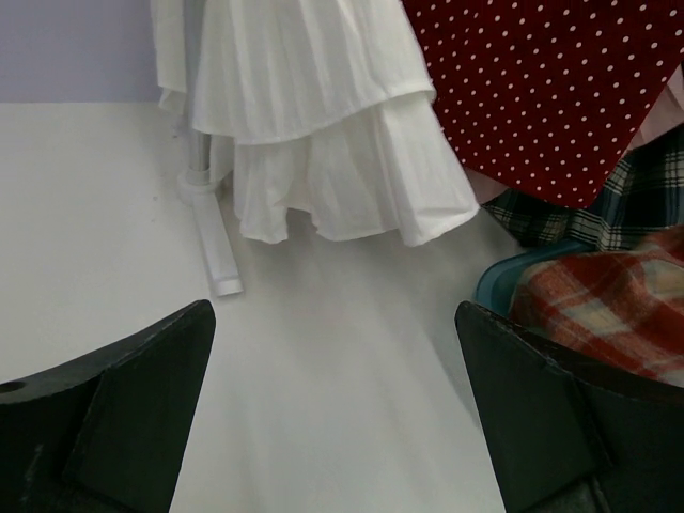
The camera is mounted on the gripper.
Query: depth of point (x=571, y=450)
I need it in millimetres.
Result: about 79 millimetres
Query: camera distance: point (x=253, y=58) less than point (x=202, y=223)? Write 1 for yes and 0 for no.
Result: 1
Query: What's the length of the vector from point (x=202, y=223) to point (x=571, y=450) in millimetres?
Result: about 474 millimetres
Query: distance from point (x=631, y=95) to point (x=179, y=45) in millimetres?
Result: about 419 millimetres
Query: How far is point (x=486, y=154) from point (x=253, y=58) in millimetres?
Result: about 202 millimetres
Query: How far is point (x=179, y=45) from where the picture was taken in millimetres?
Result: about 438 millimetres
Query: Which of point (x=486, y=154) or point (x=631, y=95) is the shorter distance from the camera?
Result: point (x=631, y=95)
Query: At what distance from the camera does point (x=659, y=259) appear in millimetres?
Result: about 365 millimetres
